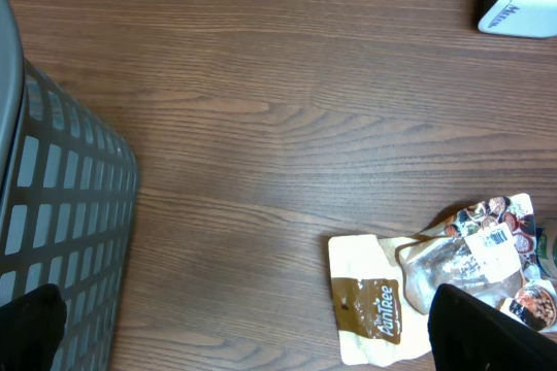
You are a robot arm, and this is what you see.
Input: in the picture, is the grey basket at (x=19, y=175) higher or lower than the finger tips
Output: higher
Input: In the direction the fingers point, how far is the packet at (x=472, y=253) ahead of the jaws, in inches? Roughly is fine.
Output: 8 inches
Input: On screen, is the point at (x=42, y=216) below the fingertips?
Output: no
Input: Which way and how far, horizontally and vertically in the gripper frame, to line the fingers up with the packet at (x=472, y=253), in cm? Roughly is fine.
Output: 24 centimetres to the right and 13 centimetres down
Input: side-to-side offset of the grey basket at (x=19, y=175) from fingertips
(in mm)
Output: 104 millimetres to the left
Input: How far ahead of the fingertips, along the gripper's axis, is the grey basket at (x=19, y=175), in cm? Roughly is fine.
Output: 8 centimetres
